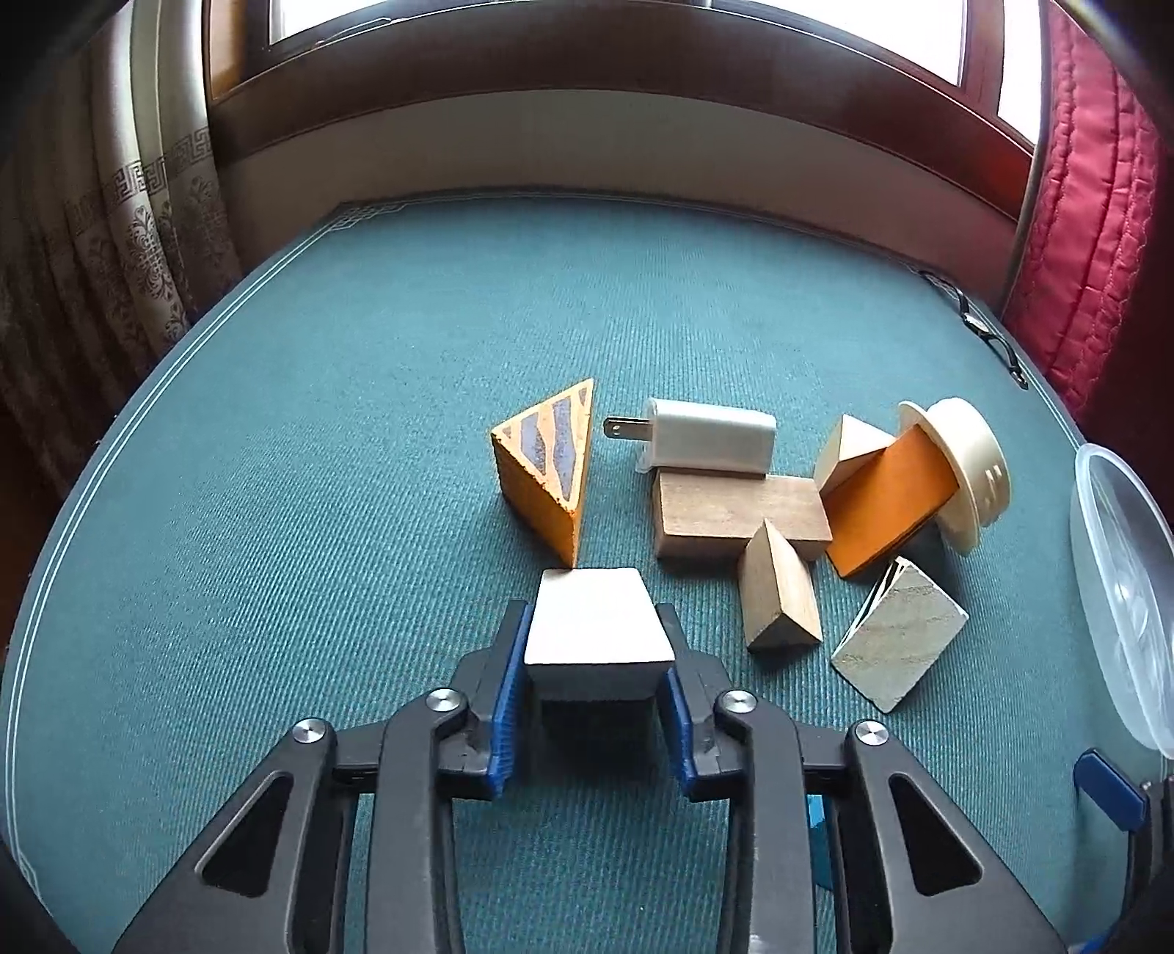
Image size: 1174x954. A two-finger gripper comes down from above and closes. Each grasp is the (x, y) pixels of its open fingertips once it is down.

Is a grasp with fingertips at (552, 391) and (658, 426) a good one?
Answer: No

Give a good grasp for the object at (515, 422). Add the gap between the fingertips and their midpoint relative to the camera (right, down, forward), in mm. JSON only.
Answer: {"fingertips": [[469, 478], [616, 489]], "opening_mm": 51, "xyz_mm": [-16, -5, 152]}

